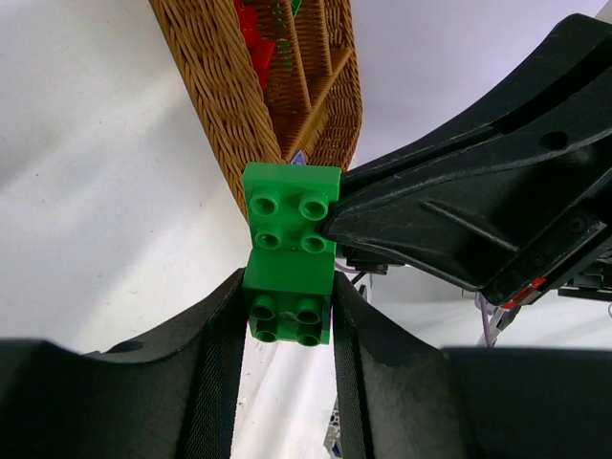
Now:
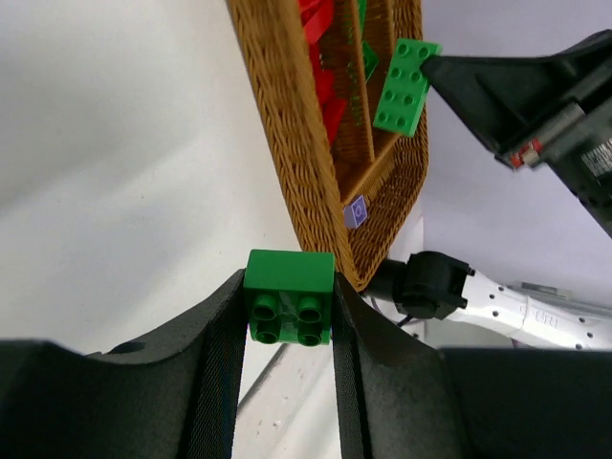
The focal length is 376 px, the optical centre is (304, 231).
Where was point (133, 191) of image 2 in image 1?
[21, 168]
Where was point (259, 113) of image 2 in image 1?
[175, 61]
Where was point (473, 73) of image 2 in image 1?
moved
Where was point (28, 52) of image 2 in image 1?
out of view
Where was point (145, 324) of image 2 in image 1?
[71, 330]
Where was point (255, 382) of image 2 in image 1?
hidden
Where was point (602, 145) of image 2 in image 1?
moved
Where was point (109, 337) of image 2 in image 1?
hidden
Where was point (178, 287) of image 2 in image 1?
[105, 279]
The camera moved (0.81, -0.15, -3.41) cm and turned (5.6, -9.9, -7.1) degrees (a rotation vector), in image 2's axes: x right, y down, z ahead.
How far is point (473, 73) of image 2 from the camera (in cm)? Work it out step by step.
Match in image 1: it moved, so can't triangulate
Depth by eye ≈ 24.4 cm
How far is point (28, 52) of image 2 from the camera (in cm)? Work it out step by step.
Match in image 1: out of view, so can't triangulate
Depth by eye ≈ 18.5 cm
